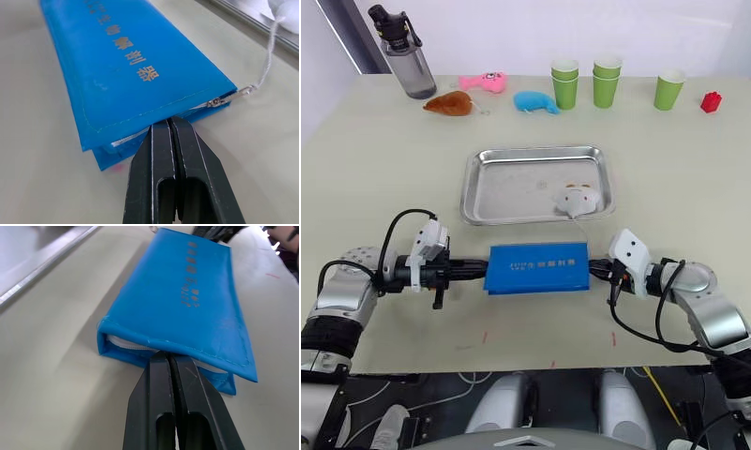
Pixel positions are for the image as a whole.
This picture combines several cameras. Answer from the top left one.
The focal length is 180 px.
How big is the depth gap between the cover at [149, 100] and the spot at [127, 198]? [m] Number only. 0.042
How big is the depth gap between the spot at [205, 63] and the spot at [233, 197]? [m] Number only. 0.060
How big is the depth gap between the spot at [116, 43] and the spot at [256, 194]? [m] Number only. 0.037
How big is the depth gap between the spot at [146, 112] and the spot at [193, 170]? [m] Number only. 0.034
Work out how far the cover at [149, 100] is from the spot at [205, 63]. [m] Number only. 0.046
